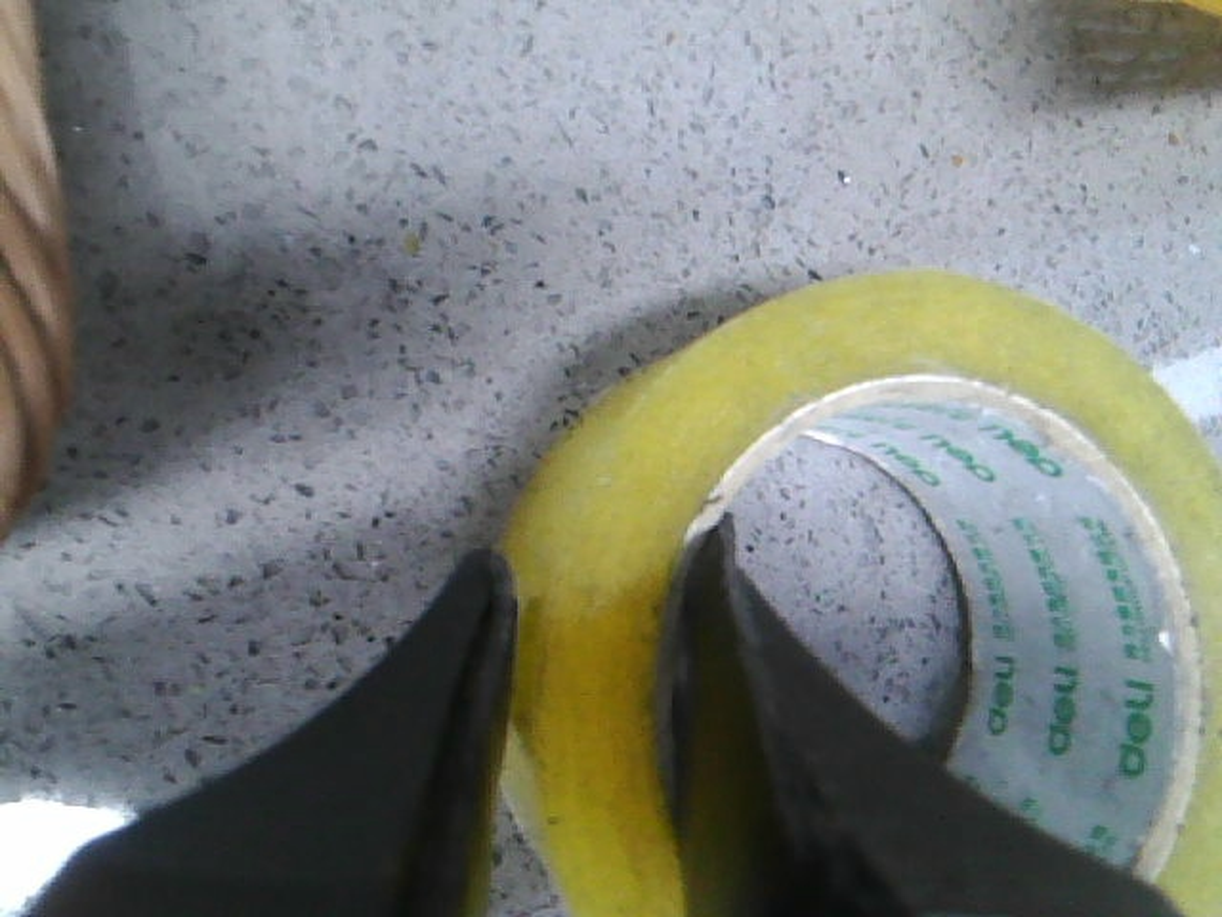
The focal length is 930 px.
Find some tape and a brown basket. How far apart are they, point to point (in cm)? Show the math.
Tape: at (1075, 497), depth ≈ 14.1 cm
Brown basket: at (35, 276), depth ≈ 8.4 cm
Offset across the image ≈ 12.3 cm
Depth offset = 14.1 - 8.4 = 5.7 cm
Straight-line distance = √(offset across the image² + depth offset²) = √(12.3² + 5.7²) = 13.6 cm
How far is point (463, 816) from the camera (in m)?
0.08
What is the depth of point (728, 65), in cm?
18.0
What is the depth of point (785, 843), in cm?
7.1
